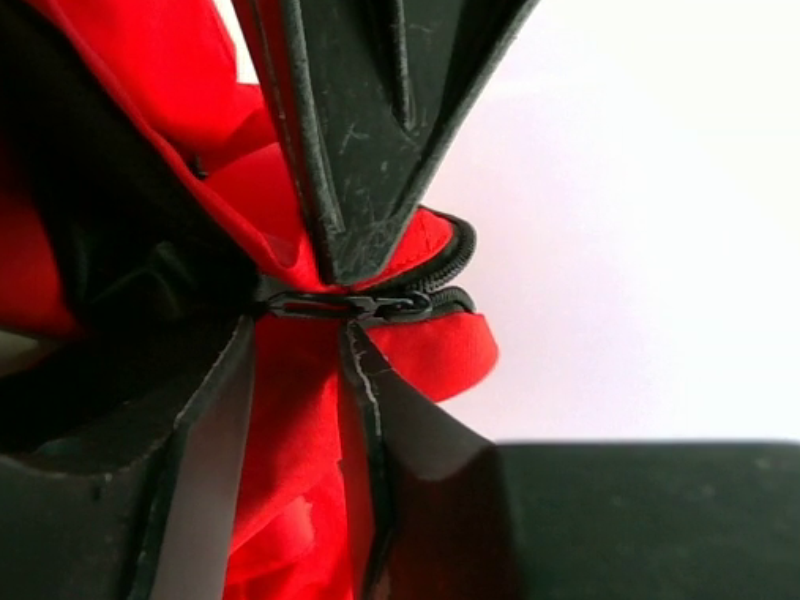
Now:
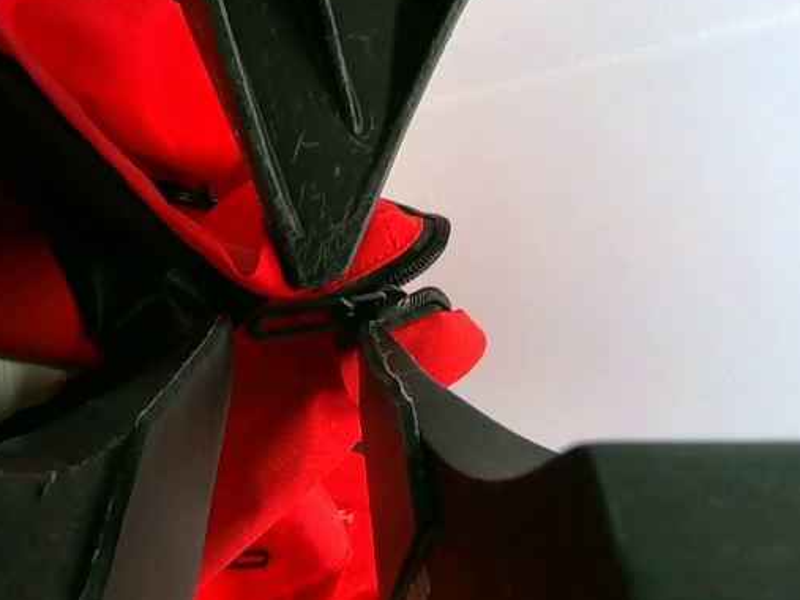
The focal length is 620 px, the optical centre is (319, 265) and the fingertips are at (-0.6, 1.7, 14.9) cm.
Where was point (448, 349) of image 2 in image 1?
[465, 352]
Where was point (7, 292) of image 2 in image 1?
out of view
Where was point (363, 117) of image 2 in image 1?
[416, 113]
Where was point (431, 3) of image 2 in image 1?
[496, 2]
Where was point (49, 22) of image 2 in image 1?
out of view
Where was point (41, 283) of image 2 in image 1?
[26, 247]
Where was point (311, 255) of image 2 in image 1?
[349, 251]
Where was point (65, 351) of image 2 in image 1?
[42, 320]
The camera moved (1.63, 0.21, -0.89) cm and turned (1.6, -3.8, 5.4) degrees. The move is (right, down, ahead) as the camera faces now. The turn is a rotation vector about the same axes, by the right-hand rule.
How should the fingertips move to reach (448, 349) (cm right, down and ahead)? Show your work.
Same point in image 1: (465, 352)
Lens distortion: small
Without the rotation = (465, 352) rotated by (-1.6, 3.8, -5.4) degrees = (518, 355)
Shift in x = 518 - 448 = 70 px
Pixels from centre = 518 - 319 = 199 px
Depth = (focal length · move right - pixels from centre · move ahead) / shift = (620 · 1.63 - 199 · (-0.89)) / 70 = (1010.6 - (-177.11)) / 70 = 1187.71 / 70 = 17.0 cm
Right of the camera = (x - centre x) · depth / focal length = (448 - 319) · 17.0 / 620 = 3.5 cm
Down from the camera = (y - centre y) · depth / focal length = (349 - 265) · 17.0 / 620 = 2.3 cm
Offset = (right, down, depth) - fingertips = (3.5, 2.3, 17.0) - (-0.6, 1.7, 14.9) = (4.1, 0.6, 2.1) cm
Is that point where the fingertips would close? no
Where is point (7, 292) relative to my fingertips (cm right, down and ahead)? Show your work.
Same point in image 1: out of view, so can't triangulate
Depth ≈ 22.8 cm
Right of the camera = (x - centre x) · depth / focal length = (7 - 319) · 22.8 / 620 = -11.5 cm
Down from the camera = (y - centre y) · depth / focal length = (292 - 265) · 22.8 / 620 = 1.0 cm
Offset = (right, down, depth) - fingertips = (-11.5, 1.0, 22.8) - (-0.6, 1.7, 14.9) = (-10.9, -0.7, 7.9) cm
Is that point where the fingertips would close? no
